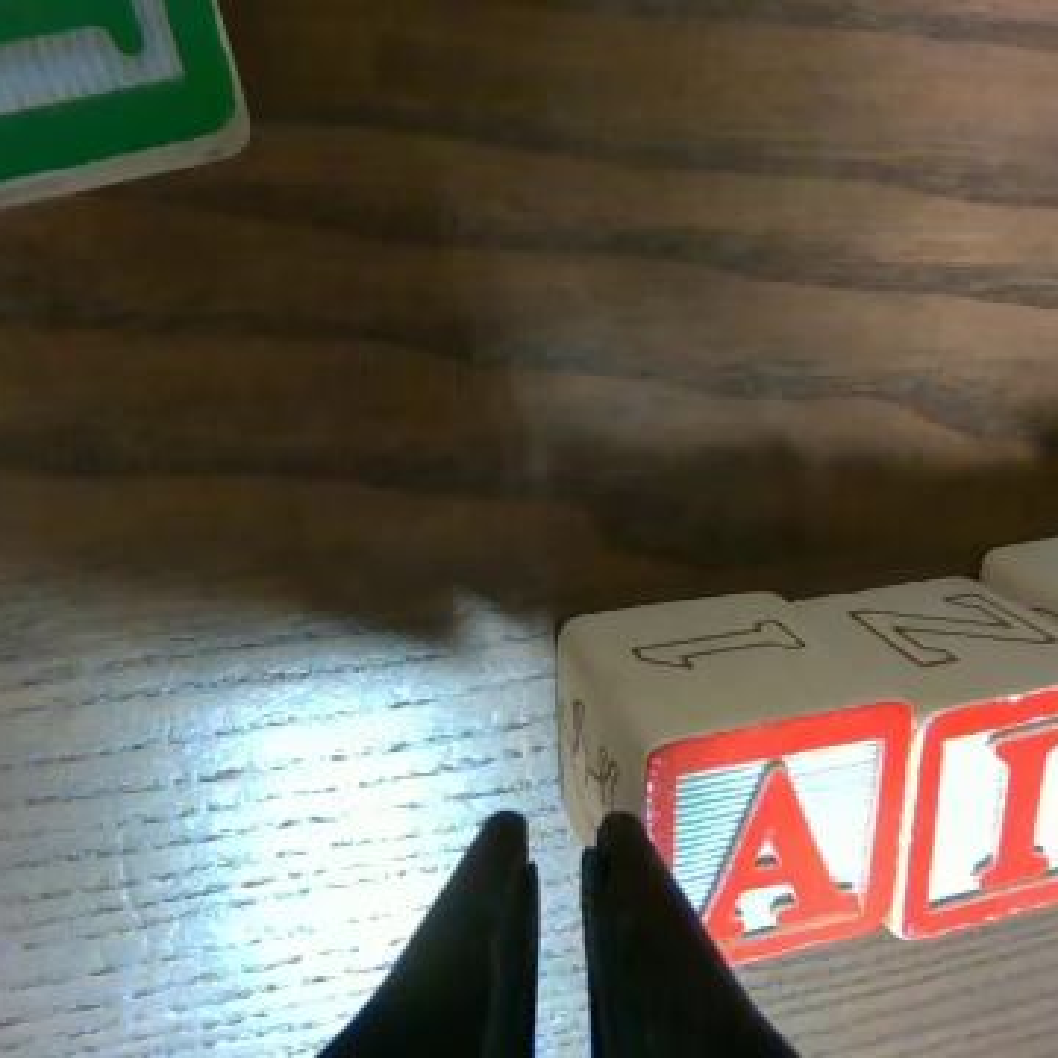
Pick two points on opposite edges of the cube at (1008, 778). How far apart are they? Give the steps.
Actual size ≈ 4.0 cm
Opposite edges: (950, 580), (1046, 907)
Size in pixels = √((1046 − 950)² + (907 − 580)²) = 341 px
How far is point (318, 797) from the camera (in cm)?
11.5
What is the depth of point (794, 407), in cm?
11.6
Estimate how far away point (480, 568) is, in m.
0.111
